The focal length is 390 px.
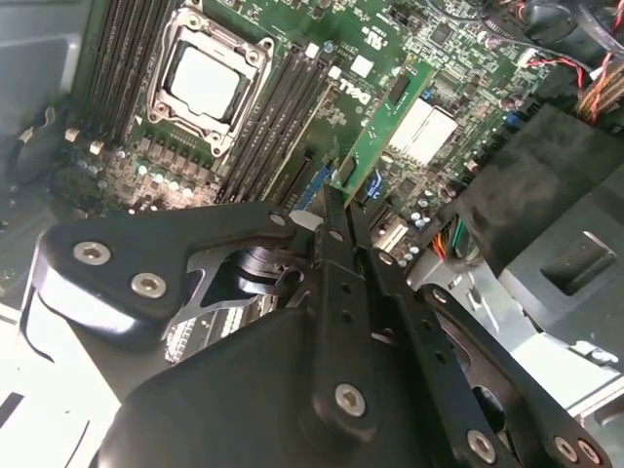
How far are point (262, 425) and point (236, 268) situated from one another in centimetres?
5.6

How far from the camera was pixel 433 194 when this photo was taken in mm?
335

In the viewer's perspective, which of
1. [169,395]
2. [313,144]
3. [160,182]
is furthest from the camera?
[160,182]

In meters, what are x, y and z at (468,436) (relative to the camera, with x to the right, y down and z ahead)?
(0.028, 0.036, 0.068)

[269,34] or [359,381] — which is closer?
[359,381]

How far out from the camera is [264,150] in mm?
319

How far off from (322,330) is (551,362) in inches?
8.51

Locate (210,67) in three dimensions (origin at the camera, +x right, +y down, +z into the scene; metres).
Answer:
(-0.073, -0.119, 0.281)

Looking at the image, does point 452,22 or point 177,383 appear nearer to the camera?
point 177,383

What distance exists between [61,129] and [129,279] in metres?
0.311

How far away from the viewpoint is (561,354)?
0.226 metres

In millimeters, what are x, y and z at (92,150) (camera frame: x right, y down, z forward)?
(-175, -65, 308)

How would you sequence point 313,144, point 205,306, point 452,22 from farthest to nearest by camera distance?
point 313,144 → point 452,22 → point 205,306

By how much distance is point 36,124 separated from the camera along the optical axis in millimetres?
284

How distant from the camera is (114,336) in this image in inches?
2.80

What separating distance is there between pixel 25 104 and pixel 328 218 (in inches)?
9.90

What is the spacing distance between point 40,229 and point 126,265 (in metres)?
0.272

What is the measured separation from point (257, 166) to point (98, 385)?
0.889 ft

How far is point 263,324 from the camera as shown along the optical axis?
83mm

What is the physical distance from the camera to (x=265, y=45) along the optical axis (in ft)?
0.914

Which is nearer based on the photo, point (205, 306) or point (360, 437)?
point (360, 437)

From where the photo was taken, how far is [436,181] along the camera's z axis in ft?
1.077

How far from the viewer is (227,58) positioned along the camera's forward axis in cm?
27.8
